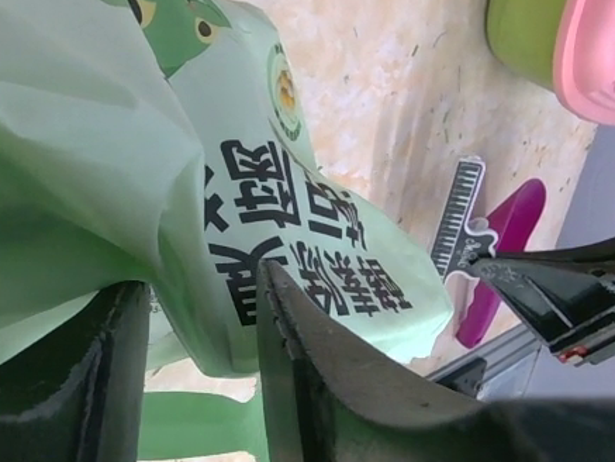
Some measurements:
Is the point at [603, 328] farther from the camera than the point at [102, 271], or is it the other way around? point at [603, 328]
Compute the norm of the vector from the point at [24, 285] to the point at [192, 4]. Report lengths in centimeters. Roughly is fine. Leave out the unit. 10
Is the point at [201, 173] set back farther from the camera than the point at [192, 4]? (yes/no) no
